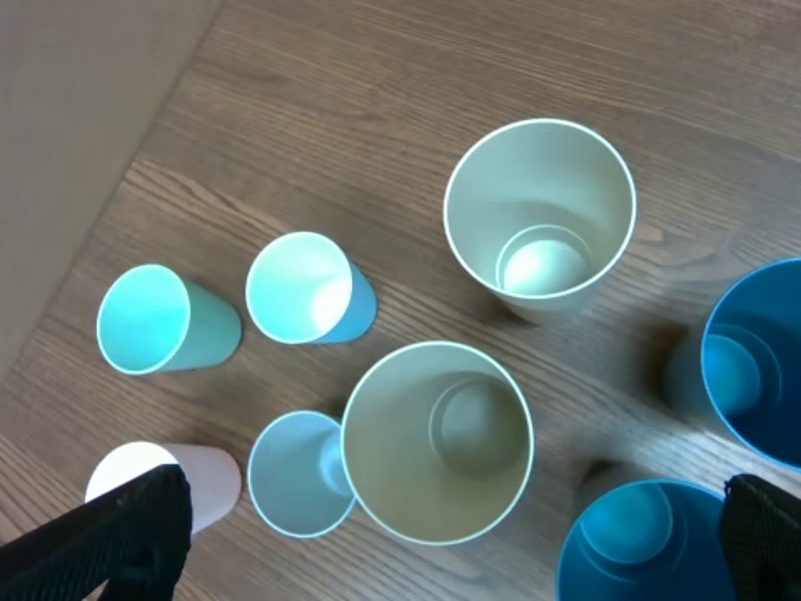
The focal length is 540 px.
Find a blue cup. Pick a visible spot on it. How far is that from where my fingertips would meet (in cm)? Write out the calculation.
Where the fingertips would meet: pixel (456, 494), depth ≈ 9.5 cm
Blue cup: pixel (167, 326), depth ≈ 44.4 cm
Forward = object depth - fingertip depth = 44.4 - 9.5 = 34.9 cm
Right of the fingertips ≈ -24.1 cm
Down from the fingertips ≈ -1.4 cm
Straight-line distance = √(forward² + right² + down²) = √(34.9² + (-24.1)² + (-1.4)²) = 42.4 cm
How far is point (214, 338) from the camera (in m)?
0.418
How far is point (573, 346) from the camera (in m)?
0.406
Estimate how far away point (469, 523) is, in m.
0.256
